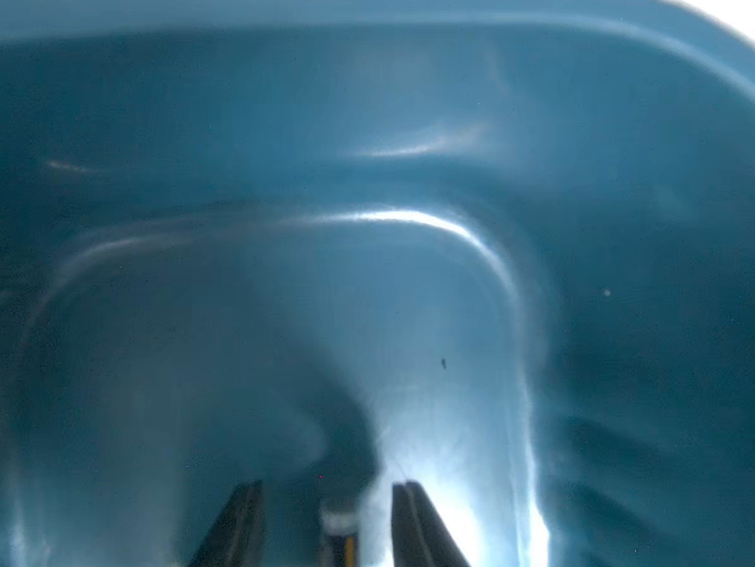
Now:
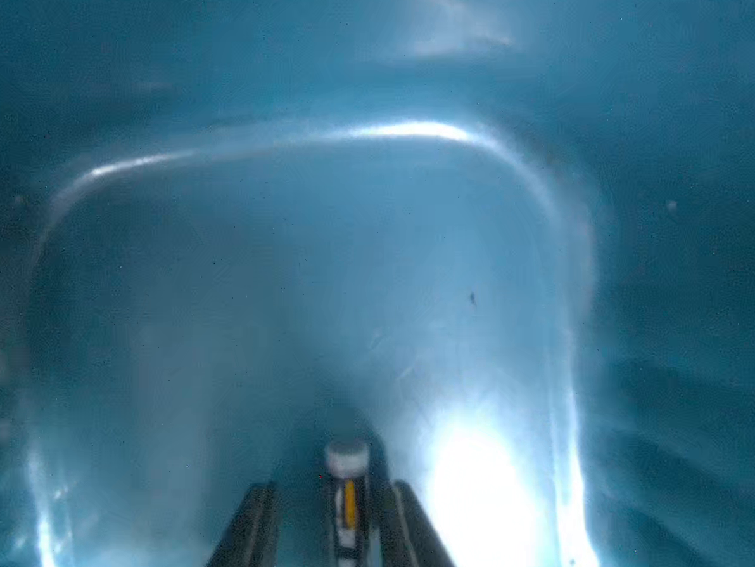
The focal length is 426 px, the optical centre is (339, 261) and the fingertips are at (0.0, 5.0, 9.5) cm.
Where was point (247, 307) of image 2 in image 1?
[233, 370]
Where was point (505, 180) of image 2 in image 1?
[472, 261]
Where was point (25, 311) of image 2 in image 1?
[15, 375]
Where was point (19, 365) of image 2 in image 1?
[4, 427]
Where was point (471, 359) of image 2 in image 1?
[443, 417]
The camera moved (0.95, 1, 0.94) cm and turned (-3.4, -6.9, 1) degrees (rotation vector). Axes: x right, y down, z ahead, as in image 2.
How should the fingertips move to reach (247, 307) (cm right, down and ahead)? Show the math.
Same point in image 1: (233, 370)
Lens distortion: small
With the camera's turn undone = (233, 370) rotated by (3.4, 6.9, -1) degrees = (289, 343)
Disparity in x = 289 − 247 = 42 px
Pixels from centre = 289 − 339 = -50 px
Depth = (focal length × move right − pixels from centre × move ahead) ÷ disparity = (426 × 0.95 − (-50) × 0.94) ÷ 42 = (404.7 − (-47)) ÷ 42 = 451.7 ÷ 42 = 10.8 cm
Right of the camera = (x − centre x) × depth ÷ focal length = (247 − 339) × 10.8 ÷ 426 = -2.3 cm
Down from the camera = (y − centre y) × depth ÷ focal length = (307 − 261) × 10.8 ÷ 426 = 1.2 cm
Offset = (right, down, depth) − fingertips = (-2.3, 1.2, 10.8) − (0.0, 5.0, 9.5) = (-2.3, -3.8, 1.3) cm
Is that point where the fingertips would close? no
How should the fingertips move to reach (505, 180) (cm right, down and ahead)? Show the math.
Same point in image 1: (472, 261)
Lens distortion: small, but non-square pixels can throw off triangulation
Estimated depth ≈ 9.7 cm
Right of the camera ≈ 3.8 cm
Down from the camera ≈ -1.7 cm
Offset = (right, down, depth) − fingertips = (3.8, -1.7, 9.7) − (0.0, 5.0, 9.5) = (3.8, -6.7, 0.2) cm
Is that point where the fingertips would close? no
